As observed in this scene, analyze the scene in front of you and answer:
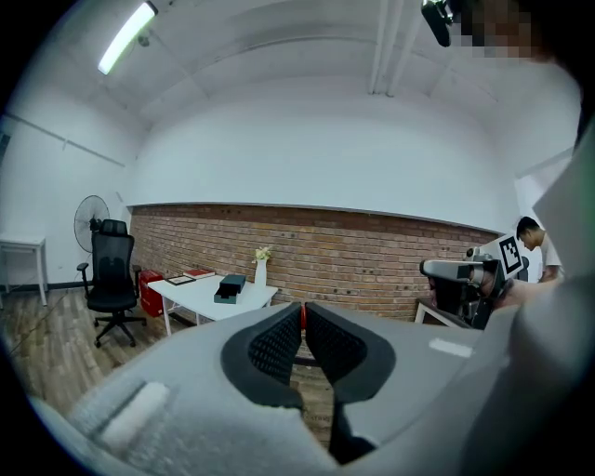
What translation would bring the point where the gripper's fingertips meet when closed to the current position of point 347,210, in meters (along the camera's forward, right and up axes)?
(0.896, 0.346, 0.239)

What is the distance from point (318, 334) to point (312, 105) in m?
1.660

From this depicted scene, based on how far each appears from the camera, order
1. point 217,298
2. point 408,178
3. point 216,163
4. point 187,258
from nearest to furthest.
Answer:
point 217,298 → point 408,178 → point 216,163 → point 187,258

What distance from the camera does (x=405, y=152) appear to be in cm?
91.9

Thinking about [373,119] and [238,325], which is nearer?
[238,325]

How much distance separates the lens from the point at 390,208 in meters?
0.936

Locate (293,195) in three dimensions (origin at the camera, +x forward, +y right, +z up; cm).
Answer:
(103.9, -4.8, 30.2)

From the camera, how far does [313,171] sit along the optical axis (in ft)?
3.369

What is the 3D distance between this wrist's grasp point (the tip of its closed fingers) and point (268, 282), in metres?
1.143

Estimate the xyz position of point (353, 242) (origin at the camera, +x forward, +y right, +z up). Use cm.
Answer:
(109.0, 43.6, -5.5)

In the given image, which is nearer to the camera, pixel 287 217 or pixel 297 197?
pixel 297 197

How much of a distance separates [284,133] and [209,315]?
1441mm

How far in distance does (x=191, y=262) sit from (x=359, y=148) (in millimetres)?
1959

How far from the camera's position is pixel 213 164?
118.2cm

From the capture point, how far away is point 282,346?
7.1 centimetres

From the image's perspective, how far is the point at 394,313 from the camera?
99.3 centimetres

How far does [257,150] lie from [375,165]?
3.307ft

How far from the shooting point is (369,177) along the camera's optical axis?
962 mm

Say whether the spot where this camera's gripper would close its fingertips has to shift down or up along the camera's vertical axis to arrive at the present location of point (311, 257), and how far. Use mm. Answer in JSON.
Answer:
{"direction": "down", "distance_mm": 123}

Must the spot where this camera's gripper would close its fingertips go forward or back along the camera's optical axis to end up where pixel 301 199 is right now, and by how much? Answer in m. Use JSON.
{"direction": "forward", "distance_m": 0.919}

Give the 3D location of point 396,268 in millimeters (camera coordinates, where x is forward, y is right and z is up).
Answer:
(1022, 808, -275)

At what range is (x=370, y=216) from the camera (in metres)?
1.082

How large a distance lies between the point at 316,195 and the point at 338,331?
1017 millimetres

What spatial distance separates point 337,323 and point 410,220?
4.429 feet

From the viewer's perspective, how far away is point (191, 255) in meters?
1.303

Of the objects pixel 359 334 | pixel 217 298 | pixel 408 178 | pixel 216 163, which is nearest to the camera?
pixel 359 334

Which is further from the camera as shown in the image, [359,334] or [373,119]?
[373,119]
